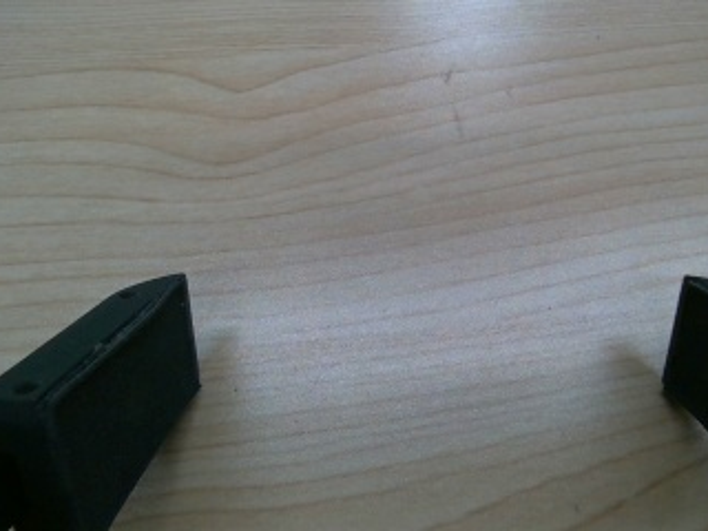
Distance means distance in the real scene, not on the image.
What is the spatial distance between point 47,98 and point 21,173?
0.025 m

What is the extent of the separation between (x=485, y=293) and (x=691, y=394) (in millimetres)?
41

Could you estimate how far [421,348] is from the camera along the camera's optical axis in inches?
3.82

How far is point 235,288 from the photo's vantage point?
10.5cm

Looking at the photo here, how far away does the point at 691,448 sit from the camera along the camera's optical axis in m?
0.085

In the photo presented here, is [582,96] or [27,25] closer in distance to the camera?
[582,96]

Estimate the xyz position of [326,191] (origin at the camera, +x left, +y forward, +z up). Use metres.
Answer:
(0.006, 0.115, 0.018)

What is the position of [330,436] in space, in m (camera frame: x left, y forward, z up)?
(0.004, 0.091, -0.032)

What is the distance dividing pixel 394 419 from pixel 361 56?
98mm

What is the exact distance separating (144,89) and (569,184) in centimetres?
11.4

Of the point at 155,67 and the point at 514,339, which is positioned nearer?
the point at 514,339

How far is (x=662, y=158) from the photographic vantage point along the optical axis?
0.114 meters

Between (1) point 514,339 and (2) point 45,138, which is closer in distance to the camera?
(1) point 514,339

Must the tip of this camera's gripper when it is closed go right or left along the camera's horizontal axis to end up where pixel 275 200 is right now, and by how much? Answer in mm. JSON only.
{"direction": "left", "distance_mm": 36}

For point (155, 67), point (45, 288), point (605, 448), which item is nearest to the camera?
point (605, 448)

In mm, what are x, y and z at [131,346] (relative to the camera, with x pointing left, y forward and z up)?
(30, 68, -11)

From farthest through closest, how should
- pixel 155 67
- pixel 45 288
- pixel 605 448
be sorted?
pixel 155 67 → pixel 45 288 → pixel 605 448

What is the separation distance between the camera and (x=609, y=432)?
0.087 metres

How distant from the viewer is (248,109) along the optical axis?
128mm

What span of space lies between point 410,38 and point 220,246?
3.20 inches

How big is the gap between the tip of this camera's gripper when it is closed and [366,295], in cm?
1.8

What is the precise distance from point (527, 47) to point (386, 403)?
0.352ft

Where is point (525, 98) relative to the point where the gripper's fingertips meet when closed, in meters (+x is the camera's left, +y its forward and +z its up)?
(-0.028, 0.012, 0.052)

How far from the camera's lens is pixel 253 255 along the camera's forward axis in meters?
0.109

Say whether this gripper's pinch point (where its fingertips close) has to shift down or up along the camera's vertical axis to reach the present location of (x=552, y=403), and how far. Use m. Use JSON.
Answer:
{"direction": "down", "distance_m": 0.019}

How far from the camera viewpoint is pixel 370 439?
90 millimetres

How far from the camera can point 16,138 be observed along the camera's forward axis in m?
0.128
